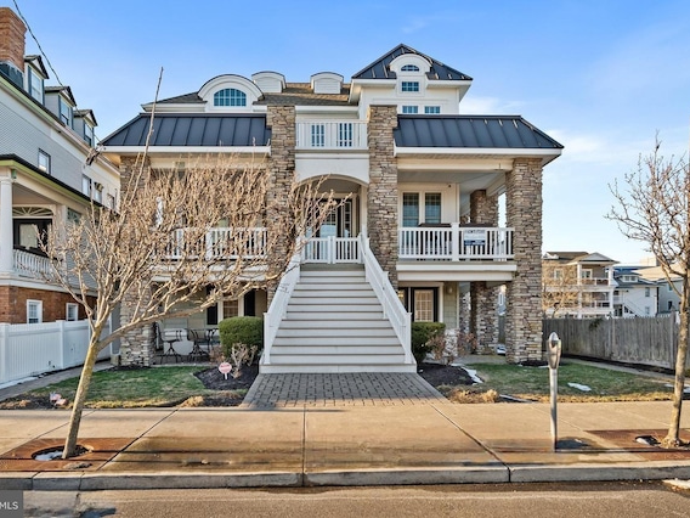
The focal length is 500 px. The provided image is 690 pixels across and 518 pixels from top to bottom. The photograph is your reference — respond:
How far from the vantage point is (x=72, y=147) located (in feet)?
72.0

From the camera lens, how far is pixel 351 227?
1824 cm

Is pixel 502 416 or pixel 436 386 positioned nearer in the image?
pixel 502 416

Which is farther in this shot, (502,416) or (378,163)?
(378,163)

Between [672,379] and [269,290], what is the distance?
33.4ft

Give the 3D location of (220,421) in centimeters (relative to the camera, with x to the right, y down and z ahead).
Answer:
(-176, 229, 700)

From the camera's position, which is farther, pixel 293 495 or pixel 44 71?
pixel 44 71

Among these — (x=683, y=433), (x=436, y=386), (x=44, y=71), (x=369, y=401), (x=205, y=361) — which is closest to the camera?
(x=683, y=433)

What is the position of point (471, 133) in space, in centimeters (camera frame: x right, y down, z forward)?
(378, -376, 1506)

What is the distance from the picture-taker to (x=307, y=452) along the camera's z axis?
567cm

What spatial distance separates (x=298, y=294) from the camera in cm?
1374

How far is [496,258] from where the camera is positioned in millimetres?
15023

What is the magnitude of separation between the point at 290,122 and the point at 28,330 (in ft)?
28.8

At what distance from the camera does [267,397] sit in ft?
28.4

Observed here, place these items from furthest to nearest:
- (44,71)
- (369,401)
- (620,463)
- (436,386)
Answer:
(44,71)
(436,386)
(369,401)
(620,463)

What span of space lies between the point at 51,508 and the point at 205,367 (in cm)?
833

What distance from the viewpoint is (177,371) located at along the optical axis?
12.3 metres

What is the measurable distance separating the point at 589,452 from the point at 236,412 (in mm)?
4748

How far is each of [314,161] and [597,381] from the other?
9451 millimetres

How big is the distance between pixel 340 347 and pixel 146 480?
6.94 meters

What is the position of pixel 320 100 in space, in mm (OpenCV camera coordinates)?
(-1038, -6563, 20648)

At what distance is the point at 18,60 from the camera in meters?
18.8

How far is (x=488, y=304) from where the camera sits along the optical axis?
679 inches
